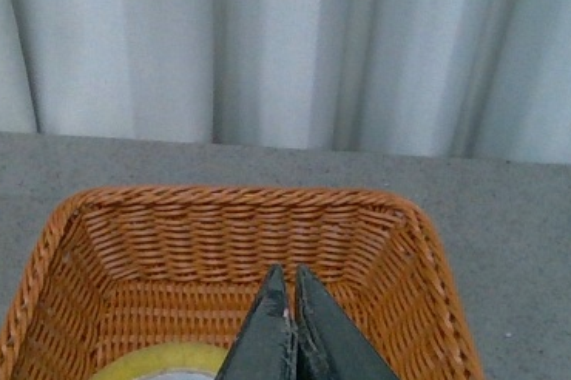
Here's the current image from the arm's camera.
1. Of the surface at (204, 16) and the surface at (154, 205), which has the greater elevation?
The surface at (204, 16)
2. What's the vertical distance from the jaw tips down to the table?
About 9.7 inches
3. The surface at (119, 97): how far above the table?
About 1.8 inches
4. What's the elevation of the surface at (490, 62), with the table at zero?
About 3.1 inches
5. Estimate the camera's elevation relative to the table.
About 12.5 inches
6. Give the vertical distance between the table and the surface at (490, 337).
About 0.0 inches
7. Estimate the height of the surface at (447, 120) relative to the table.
About 1.3 inches
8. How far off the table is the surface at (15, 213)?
About 0.0 inches
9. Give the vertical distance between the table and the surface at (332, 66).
About 3.1 inches
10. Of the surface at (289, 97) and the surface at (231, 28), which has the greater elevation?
The surface at (231, 28)
